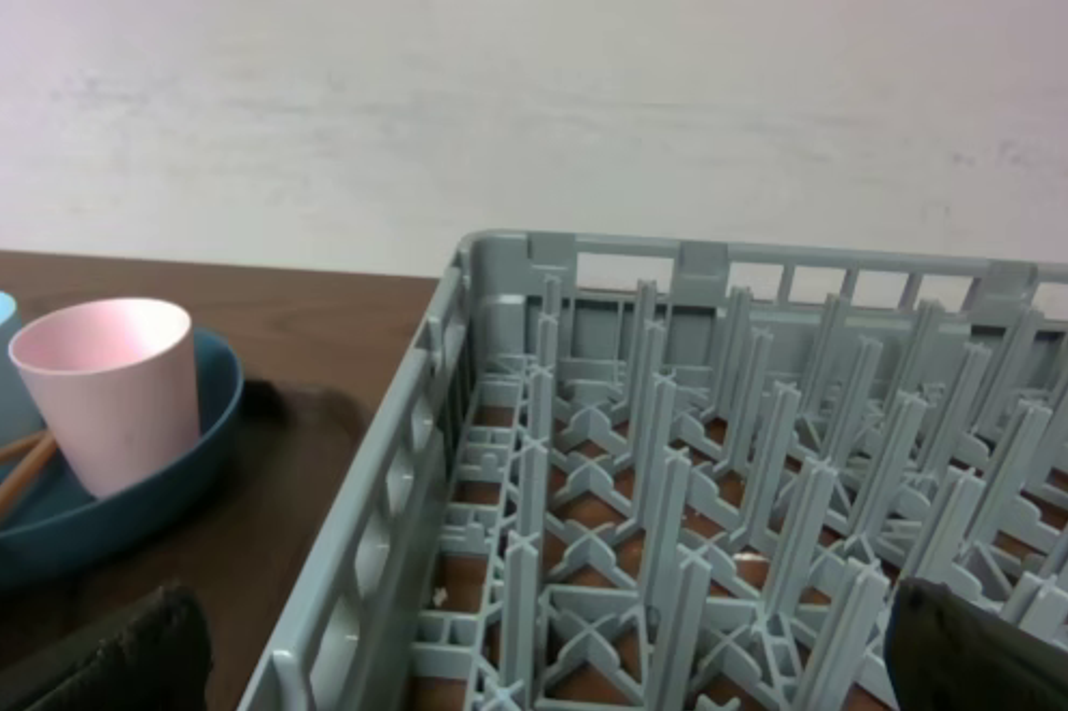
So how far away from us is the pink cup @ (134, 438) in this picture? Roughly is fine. It's roughly 31 centimetres from the lens.
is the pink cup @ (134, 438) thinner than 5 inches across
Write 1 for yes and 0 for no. 1
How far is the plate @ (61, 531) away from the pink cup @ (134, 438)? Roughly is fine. roughly 5 centimetres
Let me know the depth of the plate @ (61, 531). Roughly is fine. Roughly 28 centimetres from the viewpoint.
